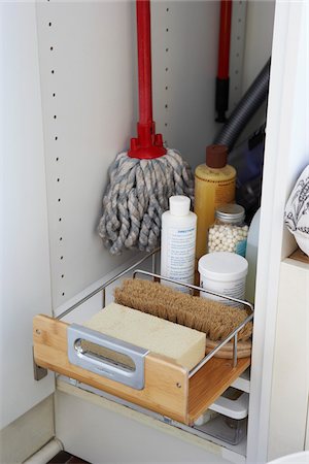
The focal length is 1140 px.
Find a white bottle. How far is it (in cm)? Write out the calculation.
Location: (178, 241)
Opposite edges: (178, 195), (178, 289)
Apparent span = 289 - 195 = 94 px
Physical span ≈ 14.8 cm
Depth = focal length × physical span / apparent span = 1140 × 14.8 / 94 = 179.5 cm
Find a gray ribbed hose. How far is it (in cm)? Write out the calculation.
Location: (245, 109)
Opposite edges: (222, 144), (270, 59)
Apparent span = √((270 - 222)² + (144 - 59)²) = 98 px
Physical span ≈ 18.6 cm
Depth = focal length × physical span / apparent span = 1140 × 18.6 / 98 = 216.4 cm
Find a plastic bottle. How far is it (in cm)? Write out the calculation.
Location: (211, 191)
Opposite edges: (197, 259), (221, 145)
Apparent span = √((221 - 197)² + (259 - 145)²) = 116 px
Physical span ≈ 19.5 cm
Depth = focal length × physical span / apparent span = 1140 × 19.5 / 116 = 191.6 cm
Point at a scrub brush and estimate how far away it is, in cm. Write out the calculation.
Location: (183, 308)
Opposite edges: (116, 288), (251, 330)
Apparent span = √((251 - 116)² + (330 - 288)²) = 141 px
Physical span ≈ 21.4 cm
Depth = focal length × physical span / apparent span = 1140 × 21.4 / 141 = 173.0 cm
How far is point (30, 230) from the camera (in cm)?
177.8
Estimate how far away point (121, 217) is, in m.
1.894
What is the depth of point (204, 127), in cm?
223.1
